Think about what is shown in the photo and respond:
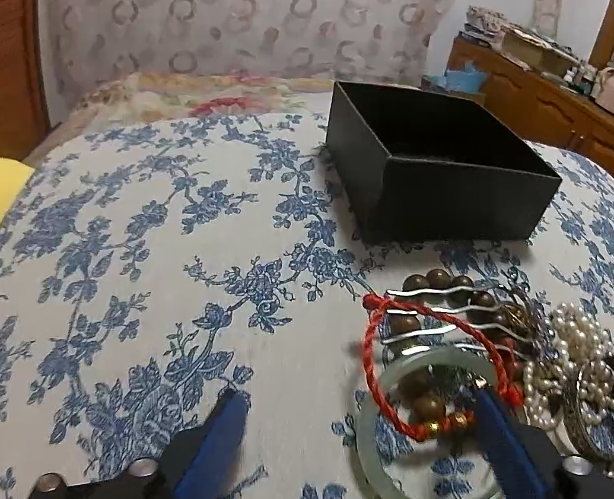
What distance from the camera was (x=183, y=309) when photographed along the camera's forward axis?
0.548 feet

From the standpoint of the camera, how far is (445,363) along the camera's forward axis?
137mm

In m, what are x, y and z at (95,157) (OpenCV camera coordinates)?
(-0.184, -0.084, 0.272)

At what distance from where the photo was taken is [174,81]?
1.201 metres

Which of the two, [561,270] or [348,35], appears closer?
[561,270]

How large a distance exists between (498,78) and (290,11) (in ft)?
3.858

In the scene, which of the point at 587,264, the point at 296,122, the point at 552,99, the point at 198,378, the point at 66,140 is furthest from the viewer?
the point at 552,99

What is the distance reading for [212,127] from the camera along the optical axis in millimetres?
311

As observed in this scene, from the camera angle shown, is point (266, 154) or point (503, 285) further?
point (266, 154)

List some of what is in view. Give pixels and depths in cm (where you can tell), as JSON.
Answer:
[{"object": "tabletop", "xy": [124, 262], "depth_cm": 18.7}, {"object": "black box", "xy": [439, 173], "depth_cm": 17.9}, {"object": "twisted red cord bracelet", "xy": [379, 363]}, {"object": "pale green jade bangle", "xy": [424, 443]}]

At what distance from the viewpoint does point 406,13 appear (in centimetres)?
176.2

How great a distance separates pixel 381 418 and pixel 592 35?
2275mm

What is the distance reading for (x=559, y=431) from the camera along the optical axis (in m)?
0.126

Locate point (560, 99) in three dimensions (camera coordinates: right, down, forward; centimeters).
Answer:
(108.1, -72.1, 123.8)

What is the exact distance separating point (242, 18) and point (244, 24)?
1.49 inches

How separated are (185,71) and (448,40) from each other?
1.591 metres

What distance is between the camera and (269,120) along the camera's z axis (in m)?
0.327

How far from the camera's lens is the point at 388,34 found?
1855 millimetres
